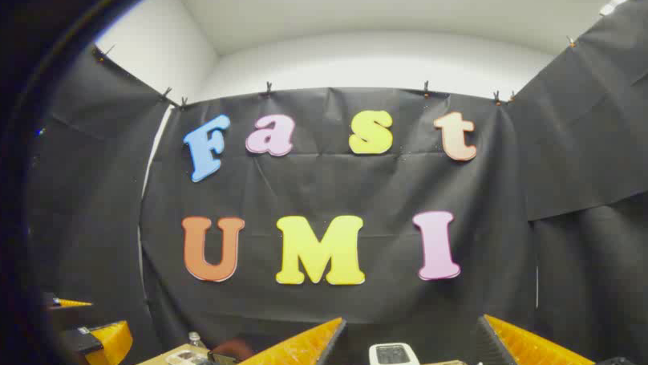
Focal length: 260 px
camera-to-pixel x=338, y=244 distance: 96.4 cm
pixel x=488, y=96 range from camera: 110.2 cm
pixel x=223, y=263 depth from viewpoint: 97.7 cm
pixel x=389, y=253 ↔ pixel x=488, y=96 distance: 105.3 cm
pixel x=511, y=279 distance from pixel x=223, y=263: 117.3 cm
